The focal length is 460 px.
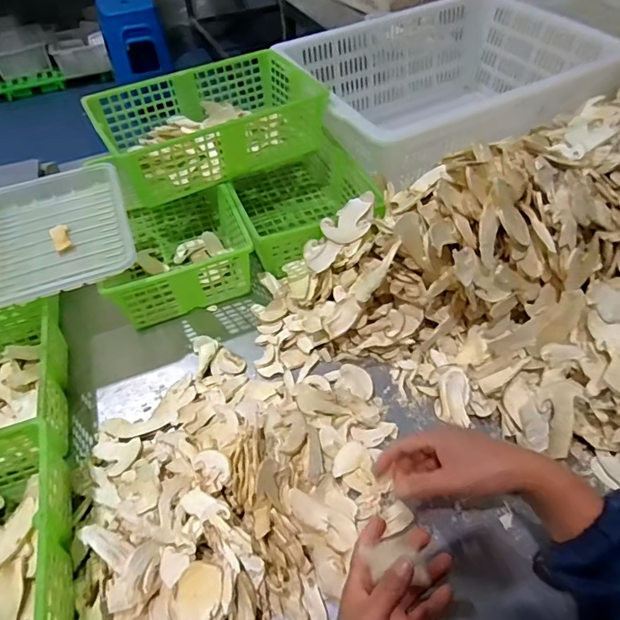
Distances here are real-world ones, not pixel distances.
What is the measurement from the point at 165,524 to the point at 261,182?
659 millimetres

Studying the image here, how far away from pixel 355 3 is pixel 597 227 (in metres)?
1.397

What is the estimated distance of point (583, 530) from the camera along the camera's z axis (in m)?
0.380

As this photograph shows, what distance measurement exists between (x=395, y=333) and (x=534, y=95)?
693mm

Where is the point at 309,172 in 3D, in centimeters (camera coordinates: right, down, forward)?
(-0.2, -28.0, 93.8)

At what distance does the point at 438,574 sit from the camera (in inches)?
16.29

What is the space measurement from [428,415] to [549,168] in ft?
1.131

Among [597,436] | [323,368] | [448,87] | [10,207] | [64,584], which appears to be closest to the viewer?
[64,584]

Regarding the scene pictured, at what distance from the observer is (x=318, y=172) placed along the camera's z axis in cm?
93.5

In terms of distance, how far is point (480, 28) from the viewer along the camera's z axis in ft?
3.476

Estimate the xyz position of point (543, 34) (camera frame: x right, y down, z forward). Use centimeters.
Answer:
(46.6, -55.1, 92.5)

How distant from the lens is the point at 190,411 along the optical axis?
0.586 metres

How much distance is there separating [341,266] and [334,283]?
0.091 ft

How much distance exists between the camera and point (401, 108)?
110.7 cm

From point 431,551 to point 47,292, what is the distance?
1.830 ft

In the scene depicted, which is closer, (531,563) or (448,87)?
(531,563)

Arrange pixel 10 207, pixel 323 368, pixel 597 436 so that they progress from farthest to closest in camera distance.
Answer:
pixel 10 207
pixel 323 368
pixel 597 436

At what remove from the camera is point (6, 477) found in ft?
1.720

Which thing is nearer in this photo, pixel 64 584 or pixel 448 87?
pixel 64 584

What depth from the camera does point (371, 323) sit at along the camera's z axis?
0.646 metres

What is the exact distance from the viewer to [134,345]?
2.321ft

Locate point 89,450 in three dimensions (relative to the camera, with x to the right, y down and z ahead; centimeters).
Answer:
(-27.2, 17.3, 57.2)

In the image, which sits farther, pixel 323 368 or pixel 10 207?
pixel 10 207
